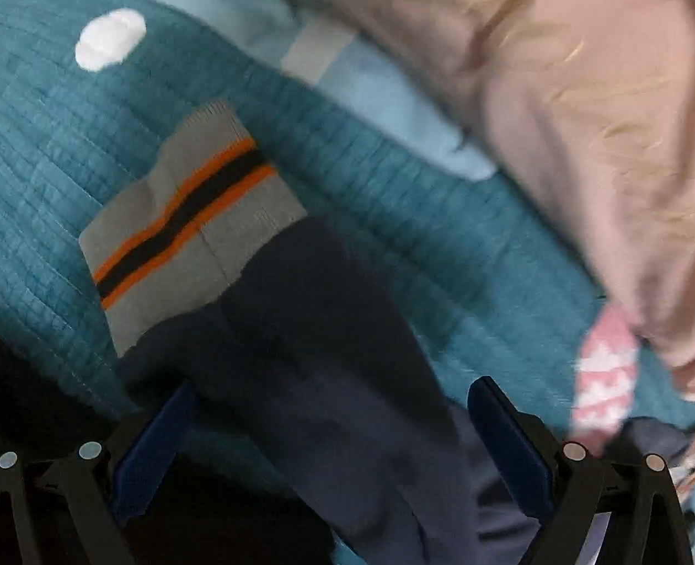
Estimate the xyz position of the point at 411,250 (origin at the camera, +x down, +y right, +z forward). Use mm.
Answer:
(-12, 25, 129)

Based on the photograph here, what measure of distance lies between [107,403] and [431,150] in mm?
183

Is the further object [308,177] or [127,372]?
[308,177]

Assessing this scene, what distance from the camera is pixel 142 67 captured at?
10.9 cm

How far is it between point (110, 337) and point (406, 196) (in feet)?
0.456

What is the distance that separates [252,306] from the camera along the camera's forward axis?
98mm

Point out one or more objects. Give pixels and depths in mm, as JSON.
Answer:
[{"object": "navy sleeve", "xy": [332, 369], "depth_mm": 98}]

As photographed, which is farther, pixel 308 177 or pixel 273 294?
pixel 308 177

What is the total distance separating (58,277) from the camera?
0.114 m

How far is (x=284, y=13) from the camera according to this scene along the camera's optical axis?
0.111 metres

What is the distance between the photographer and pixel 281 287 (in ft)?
0.326

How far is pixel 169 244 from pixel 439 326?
0.361ft

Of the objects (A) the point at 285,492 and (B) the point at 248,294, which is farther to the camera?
(A) the point at 285,492

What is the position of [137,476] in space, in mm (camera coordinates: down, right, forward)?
(50, -52, 62)

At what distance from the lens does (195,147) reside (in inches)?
4.42

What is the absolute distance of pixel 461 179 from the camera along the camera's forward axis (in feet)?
0.424

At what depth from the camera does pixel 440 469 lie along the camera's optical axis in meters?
0.100

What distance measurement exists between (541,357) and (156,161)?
19.3 centimetres
